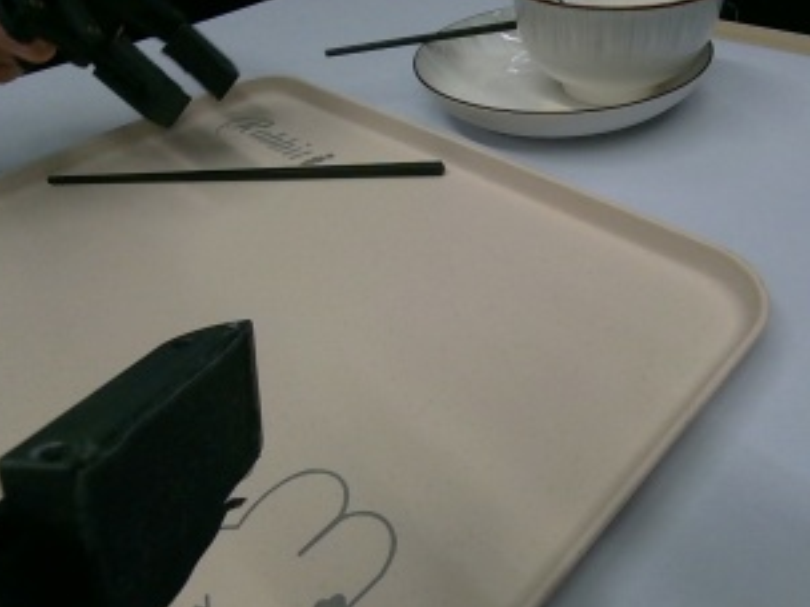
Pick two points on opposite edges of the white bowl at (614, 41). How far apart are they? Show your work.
Actual size ≈ 9.7 cm
Edge pixels: (523, 39), (707, 39)
Apparent size = 707 − 523 = 184 px
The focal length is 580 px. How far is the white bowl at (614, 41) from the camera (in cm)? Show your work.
Depth = focal length × actual size / apparent size = 580 × 9.7 / 184 = 30.6 cm
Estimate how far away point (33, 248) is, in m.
0.298
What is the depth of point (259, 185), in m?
0.320
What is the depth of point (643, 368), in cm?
20.4
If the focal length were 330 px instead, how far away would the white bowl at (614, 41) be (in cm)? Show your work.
Depth = focal length × actual size / apparent size = 330 × 9.7 / 184 = 17.4 cm
